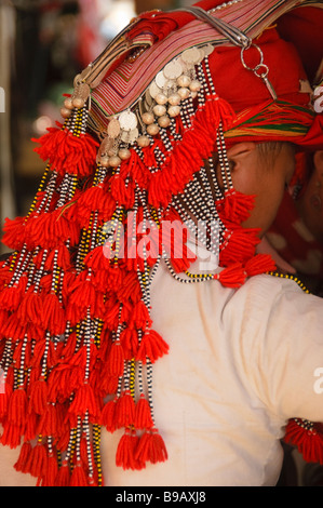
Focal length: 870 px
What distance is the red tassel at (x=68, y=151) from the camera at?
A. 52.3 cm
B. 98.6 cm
B
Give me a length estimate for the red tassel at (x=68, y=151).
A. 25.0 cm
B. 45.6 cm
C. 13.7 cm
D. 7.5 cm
D
